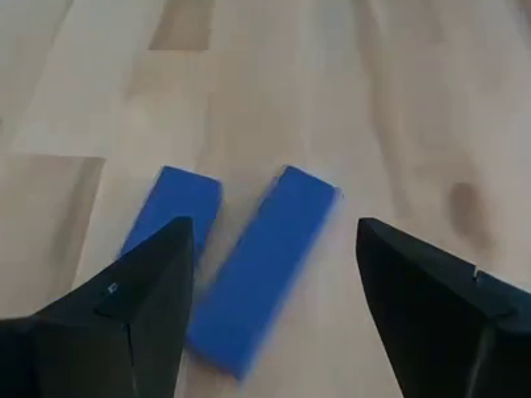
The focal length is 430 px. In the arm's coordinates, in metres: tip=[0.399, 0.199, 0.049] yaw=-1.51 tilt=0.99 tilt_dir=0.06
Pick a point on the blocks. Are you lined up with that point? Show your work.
Blocks: pixel (244, 252)
Where the gripper would land, going straight down: (277, 289)
Error right in the image ≈ -0.011 m
Error up in the image ≈ 0.012 m
Image right, in the arm's axes = (cos(yaw), sin(yaw)) = (cos(-1.51), sin(-1.51)) = (0.061, -0.998)
Image up, in the arm's axes = (-sin(yaw), cos(yaw)) = (0.998, 0.061)
Move = error right * image right + error up * image up = -0.011 * (0.061, -0.998) + 0.012 * (0.998, 0.061) = (0.011, 0.012) m
Goal = tip + move = (0.399, 0.199) + (0.011, 0.012) = (0.410, 0.211) m
Distance to move = sqrt(0.011^2 + 0.012^2) = 0.016 m
Lined up (within 0.02 m)? 0.016 < 0.02, so yes
